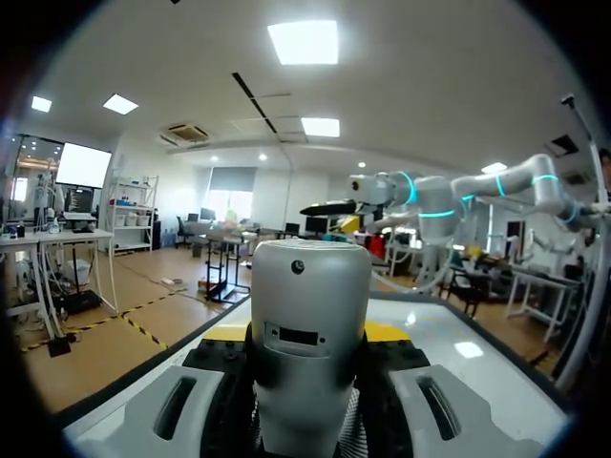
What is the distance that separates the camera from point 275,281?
0.240ft

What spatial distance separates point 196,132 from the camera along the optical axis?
3.18m

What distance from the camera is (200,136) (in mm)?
3449

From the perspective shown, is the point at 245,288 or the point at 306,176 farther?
the point at 306,176

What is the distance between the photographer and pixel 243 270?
345.1 centimetres

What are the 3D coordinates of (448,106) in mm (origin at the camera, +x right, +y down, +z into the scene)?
(1699, -1602, 1667)

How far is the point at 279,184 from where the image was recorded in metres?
4.88

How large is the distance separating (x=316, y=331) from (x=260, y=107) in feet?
10.46

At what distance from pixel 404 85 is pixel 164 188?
17.491 ft

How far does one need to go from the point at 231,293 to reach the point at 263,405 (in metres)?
2.56

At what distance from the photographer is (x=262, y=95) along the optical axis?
2181 millimetres

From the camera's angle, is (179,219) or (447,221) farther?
(179,219)

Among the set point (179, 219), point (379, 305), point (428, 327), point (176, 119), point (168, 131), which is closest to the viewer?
point (428, 327)

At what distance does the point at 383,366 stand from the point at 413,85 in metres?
2.53

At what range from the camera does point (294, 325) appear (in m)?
0.07

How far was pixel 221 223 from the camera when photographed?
2.09 metres

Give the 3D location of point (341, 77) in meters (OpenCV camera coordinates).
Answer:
(0.345, -1.766, 1.726)

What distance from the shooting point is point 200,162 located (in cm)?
473.4

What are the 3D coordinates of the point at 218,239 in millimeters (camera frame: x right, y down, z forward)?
(-952, 40, 1942)

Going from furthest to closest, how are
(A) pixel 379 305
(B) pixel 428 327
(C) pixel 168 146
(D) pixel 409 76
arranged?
(C) pixel 168 146 → (D) pixel 409 76 → (A) pixel 379 305 → (B) pixel 428 327

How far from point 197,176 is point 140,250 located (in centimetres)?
269.4

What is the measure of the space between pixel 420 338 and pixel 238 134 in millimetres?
4137
